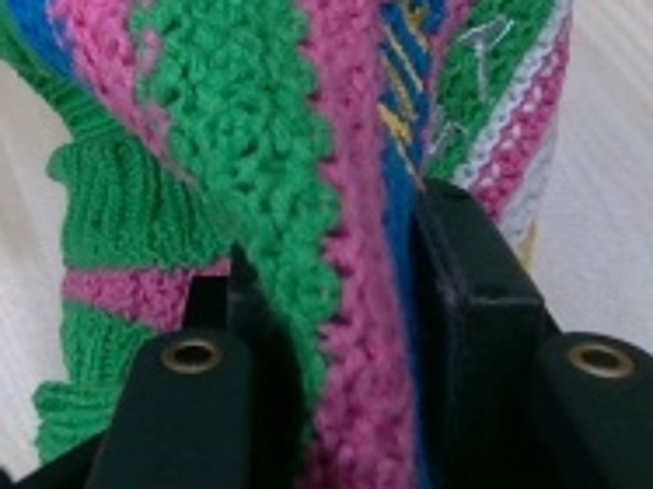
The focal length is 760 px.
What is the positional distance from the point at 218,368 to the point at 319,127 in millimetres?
27

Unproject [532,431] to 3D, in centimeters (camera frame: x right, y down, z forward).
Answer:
(1.8, 1.7, 7.1)

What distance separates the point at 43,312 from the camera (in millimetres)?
229

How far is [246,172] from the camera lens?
7.9 centimetres

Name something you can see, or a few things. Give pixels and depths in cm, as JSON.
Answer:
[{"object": "knitted cloth", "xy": [323, 54], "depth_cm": 8.2}]

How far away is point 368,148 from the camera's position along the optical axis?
8.1 cm

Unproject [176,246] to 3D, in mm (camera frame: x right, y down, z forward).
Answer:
(-25, 0, 127)

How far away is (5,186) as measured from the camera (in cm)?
24.6

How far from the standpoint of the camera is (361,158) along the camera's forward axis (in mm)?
80

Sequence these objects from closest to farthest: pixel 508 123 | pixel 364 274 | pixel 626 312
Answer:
pixel 364 274, pixel 508 123, pixel 626 312

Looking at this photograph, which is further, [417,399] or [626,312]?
[626,312]

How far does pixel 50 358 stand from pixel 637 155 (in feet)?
0.60

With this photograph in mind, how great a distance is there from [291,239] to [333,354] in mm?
12

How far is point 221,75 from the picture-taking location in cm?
8.1

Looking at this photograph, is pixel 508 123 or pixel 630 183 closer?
pixel 508 123

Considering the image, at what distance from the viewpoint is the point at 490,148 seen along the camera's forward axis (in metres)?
0.12

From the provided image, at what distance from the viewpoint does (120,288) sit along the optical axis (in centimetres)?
13.0

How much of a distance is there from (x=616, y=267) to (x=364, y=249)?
157 millimetres
